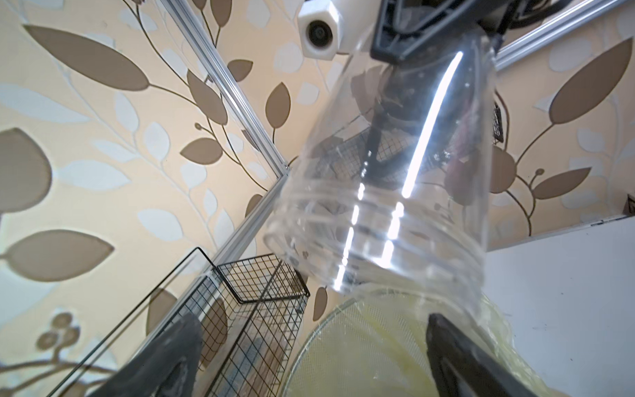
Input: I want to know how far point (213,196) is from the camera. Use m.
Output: About 0.477 meters
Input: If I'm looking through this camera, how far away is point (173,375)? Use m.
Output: About 0.079 meters
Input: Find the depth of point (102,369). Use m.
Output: About 0.265 meters
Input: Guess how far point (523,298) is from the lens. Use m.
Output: About 0.493 meters
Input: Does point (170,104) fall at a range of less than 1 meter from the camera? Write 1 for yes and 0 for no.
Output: 1
